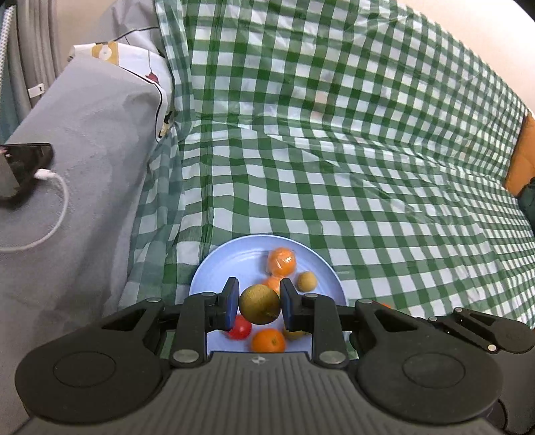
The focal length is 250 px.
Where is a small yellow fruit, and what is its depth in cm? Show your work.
Location: (307, 281)
Edges: (296, 281), (317, 281)
Apparent size = 317 - 296 = 21 px
Physical size ≈ 2.8 cm
Distance from the camera = focal length × physical size / apparent size = 250 × 2.8 / 21 = 33.3 cm
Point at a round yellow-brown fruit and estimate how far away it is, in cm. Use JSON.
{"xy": [259, 303], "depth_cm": 12.5}
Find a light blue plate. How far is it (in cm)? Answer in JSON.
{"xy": [217, 268], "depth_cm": 30.8}
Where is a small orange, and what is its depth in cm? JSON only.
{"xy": [268, 340], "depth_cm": 24.6}
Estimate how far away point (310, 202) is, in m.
0.440
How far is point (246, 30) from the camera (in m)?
0.422
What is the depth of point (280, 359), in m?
0.059
